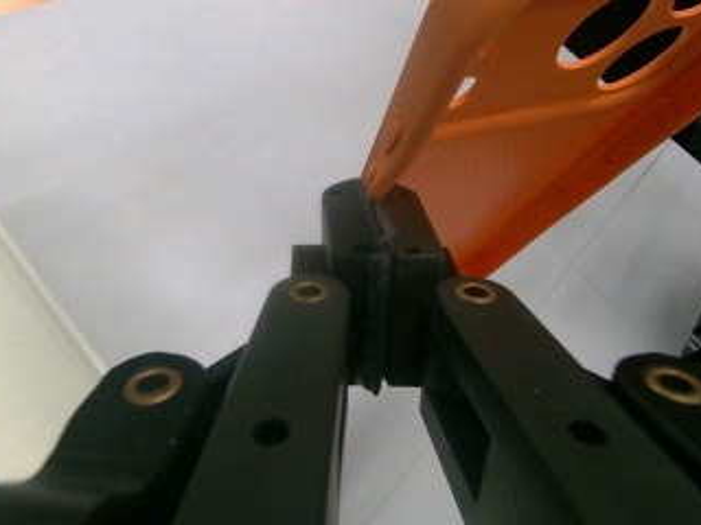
Who is nearer to the camera, point [522, 33] or point [123, 103]?
point [522, 33]

How much distance separates the camera from point [391, 197]? No need to be exact. Write numbers in words.
eleven centimetres

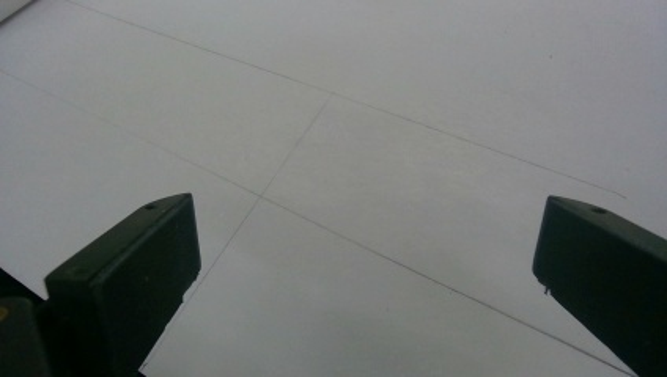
Who is nearer to the camera, point [114, 187] or point [452, 308]?
point [452, 308]

How much distance separates the camera from point [523, 296]? No need to be exact. Write numbers in words.
seventeen centimetres

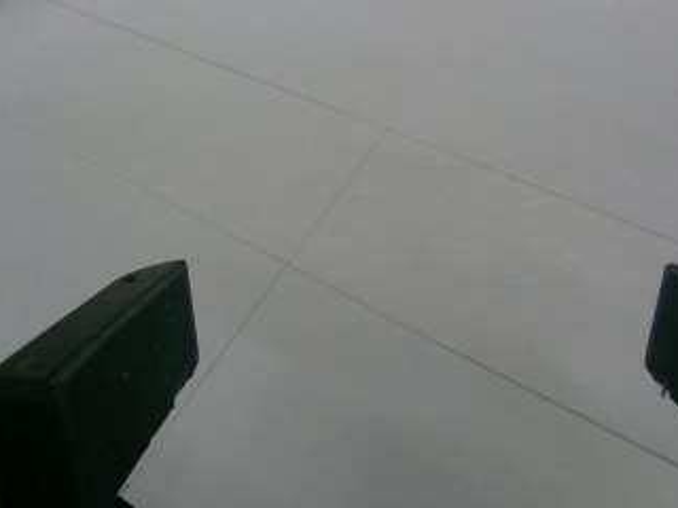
Who is nearer to the camera, point [522, 223] or point [278, 81]?
point [522, 223]

How much distance separates the camera from point [136, 301]? No need to be exact. Write numbers in words.
seven centimetres

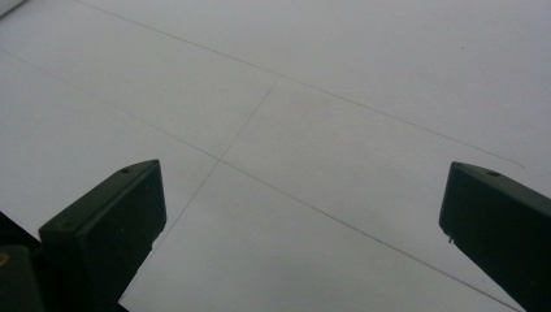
Who is nearer to the camera, point [21, 173] or point [329, 20]?
point [21, 173]

How much distance separates the camera from point [95, 124]? No need to be exact. Write numbers in words.
twenty-four centimetres

